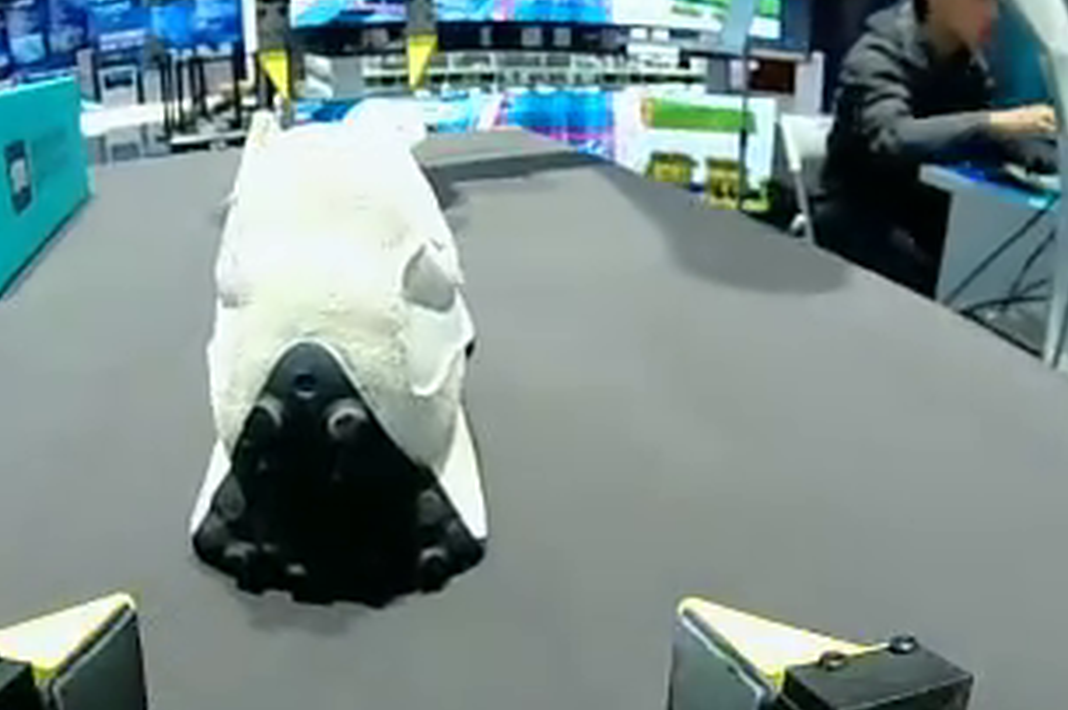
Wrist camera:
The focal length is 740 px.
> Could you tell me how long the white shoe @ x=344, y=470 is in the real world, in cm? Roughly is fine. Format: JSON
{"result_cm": 13}
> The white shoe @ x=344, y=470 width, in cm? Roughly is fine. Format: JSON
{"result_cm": 7}
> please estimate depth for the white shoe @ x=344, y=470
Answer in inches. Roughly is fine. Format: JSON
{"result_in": 7}
